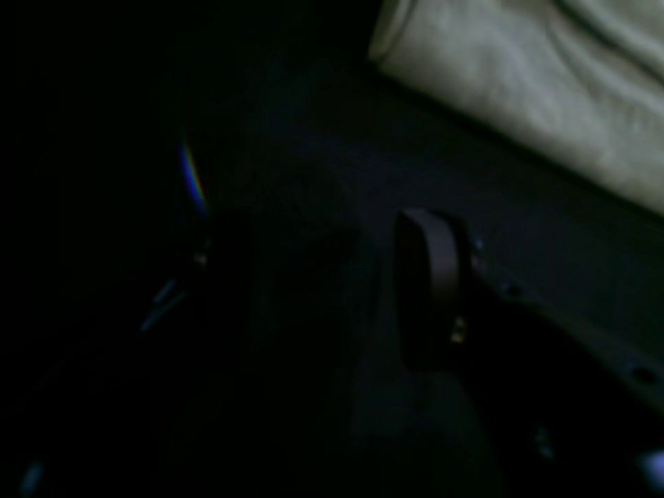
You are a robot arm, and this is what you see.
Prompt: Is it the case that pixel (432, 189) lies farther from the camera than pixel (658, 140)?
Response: no

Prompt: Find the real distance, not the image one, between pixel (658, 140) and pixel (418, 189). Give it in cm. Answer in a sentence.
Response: Taking depth into account, pixel (658, 140) and pixel (418, 189) are 12.2 centimeters apart.

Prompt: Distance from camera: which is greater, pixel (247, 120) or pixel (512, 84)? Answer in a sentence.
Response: Between pixel (247, 120) and pixel (512, 84), the one lying at greater depth is pixel (512, 84).

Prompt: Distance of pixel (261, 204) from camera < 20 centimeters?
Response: yes

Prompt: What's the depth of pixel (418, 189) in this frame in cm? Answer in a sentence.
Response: Pixel (418, 189) has a depth from the camera of 13.0 centimeters.

